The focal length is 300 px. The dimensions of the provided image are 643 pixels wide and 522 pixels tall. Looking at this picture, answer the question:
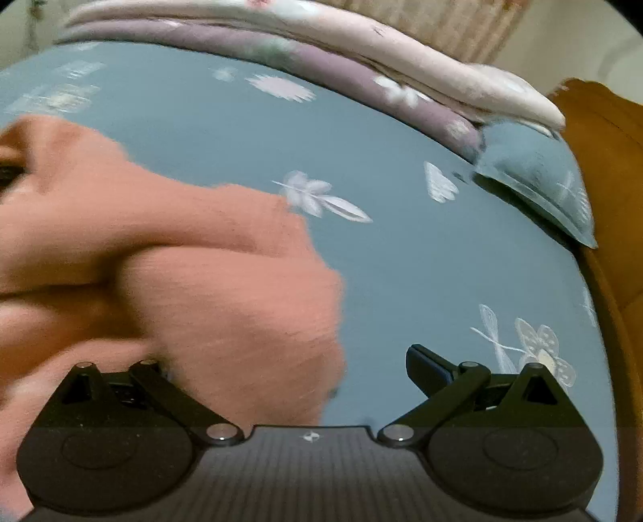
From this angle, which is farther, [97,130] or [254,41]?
[254,41]

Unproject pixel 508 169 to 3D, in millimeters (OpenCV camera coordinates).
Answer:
(445, -242, 544)

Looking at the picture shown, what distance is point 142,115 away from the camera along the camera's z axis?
0.37 m

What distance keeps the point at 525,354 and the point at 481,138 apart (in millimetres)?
581

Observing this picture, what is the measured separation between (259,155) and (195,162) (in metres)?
0.09

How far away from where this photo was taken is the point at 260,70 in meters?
0.61

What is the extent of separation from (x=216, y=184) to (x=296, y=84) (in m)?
0.45

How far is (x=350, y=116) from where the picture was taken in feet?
1.87

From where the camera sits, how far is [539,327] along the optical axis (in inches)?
14.27

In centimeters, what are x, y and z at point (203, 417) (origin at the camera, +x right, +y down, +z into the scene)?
(-2.5, 3.3, 6.2)

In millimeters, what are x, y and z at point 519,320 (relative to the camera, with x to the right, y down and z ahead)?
(294, 62, 351)

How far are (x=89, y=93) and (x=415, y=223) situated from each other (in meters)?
0.62

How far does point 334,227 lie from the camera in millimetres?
336

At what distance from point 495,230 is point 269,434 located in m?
0.56

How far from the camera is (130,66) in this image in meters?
0.48

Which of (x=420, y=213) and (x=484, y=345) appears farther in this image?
(x=420, y=213)

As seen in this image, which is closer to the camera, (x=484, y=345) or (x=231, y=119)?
(x=484, y=345)

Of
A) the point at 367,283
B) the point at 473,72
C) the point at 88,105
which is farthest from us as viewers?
the point at 473,72

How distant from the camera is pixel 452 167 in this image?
1.912 ft

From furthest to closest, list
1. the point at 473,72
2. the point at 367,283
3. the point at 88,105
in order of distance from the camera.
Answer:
the point at 473,72
the point at 88,105
the point at 367,283

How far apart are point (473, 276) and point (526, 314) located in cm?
11.7

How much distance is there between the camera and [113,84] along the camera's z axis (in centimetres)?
41.2

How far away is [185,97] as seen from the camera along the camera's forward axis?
43.0cm
